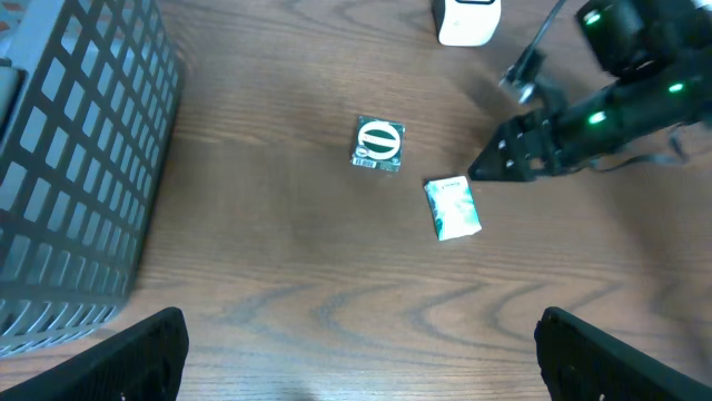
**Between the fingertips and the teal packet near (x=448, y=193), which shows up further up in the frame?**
the teal packet near (x=448, y=193)

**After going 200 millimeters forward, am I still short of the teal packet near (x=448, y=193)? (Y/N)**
Y

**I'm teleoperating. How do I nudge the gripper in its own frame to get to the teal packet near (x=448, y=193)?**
right by 117 millimeters, down by 126 millimeters and forward by 357 millimeters

